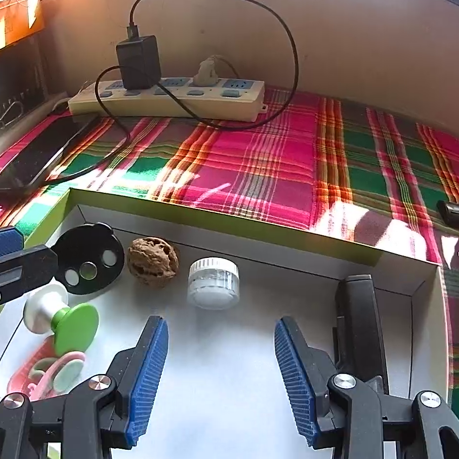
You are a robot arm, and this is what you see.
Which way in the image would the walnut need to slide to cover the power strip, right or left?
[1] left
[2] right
2
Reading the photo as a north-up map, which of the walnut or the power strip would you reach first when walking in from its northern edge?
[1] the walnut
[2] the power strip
2
